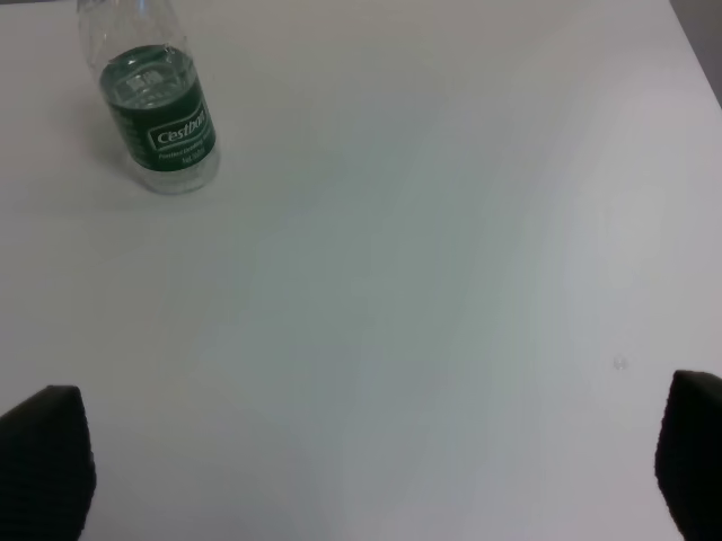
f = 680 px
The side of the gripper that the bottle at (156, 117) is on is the left.
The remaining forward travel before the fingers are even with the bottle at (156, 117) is 31.7 centimeters.
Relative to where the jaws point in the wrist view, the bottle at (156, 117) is 0.4 centimeters up.
